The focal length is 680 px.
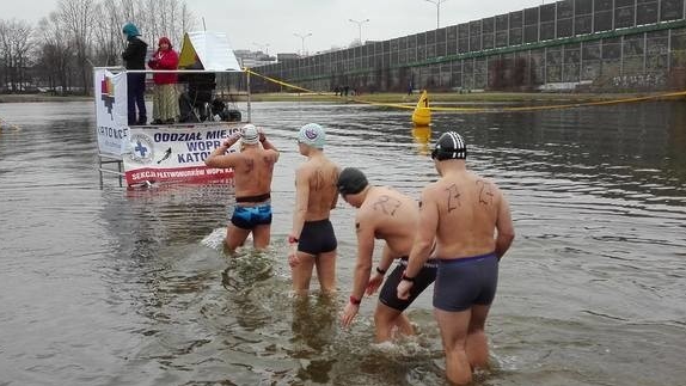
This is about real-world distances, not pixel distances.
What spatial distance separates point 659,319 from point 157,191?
1019 centimetres

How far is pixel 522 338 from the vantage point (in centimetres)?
619

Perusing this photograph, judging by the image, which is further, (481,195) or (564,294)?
(564,294)

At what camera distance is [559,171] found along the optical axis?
16492mm

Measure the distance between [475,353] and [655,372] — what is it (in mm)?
1485

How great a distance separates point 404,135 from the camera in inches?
1103

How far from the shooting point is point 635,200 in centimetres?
1256

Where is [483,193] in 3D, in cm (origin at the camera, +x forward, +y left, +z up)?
(464, -95, 0)

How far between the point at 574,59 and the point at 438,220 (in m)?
58.8

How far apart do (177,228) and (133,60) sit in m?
4.37

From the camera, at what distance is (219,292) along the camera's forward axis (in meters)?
7.60

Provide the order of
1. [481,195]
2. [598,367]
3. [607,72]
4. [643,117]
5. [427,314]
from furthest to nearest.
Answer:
[607,72]
[643,117]
[427,314]
[598,367]
[481,195]

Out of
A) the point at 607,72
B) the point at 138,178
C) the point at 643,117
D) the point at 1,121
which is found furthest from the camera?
the point at 607,72

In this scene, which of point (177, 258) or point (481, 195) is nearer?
point (481, 195)

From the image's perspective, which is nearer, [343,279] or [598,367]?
[598,367]

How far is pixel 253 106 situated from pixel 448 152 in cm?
6381

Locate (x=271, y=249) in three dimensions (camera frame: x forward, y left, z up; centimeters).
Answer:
(946, 99, -78)

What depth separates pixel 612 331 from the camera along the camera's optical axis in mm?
6311

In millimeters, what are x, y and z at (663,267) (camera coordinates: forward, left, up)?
(8299, -3894, -899)

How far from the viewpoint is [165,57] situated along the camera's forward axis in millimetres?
13935

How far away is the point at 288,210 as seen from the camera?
1247 cm

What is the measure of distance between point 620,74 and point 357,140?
34665 millimetres

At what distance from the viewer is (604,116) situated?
35.4m
